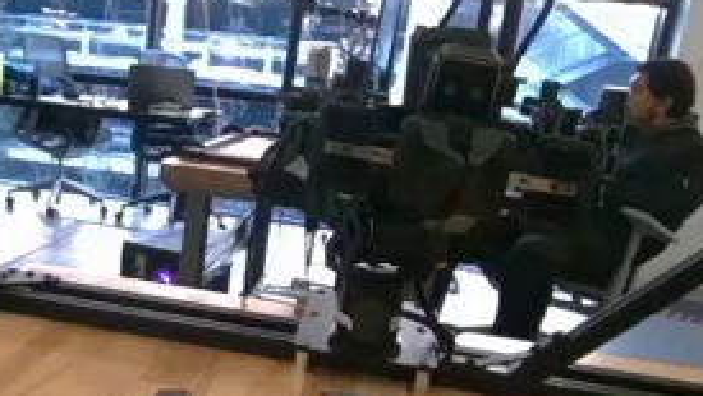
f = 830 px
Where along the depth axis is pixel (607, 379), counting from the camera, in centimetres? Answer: 81.4
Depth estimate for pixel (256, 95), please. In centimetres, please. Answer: 466.4
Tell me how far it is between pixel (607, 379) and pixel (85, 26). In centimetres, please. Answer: 437.9
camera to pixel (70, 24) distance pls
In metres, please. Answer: 4.663
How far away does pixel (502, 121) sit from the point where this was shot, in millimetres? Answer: 643
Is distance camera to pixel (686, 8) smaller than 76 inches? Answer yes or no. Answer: no
